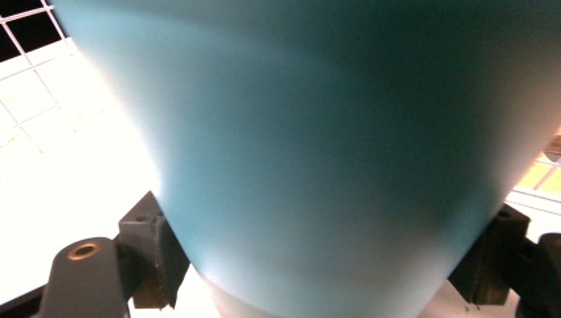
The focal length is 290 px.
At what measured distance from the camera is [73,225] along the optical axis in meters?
0.180

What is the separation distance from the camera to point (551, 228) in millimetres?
177
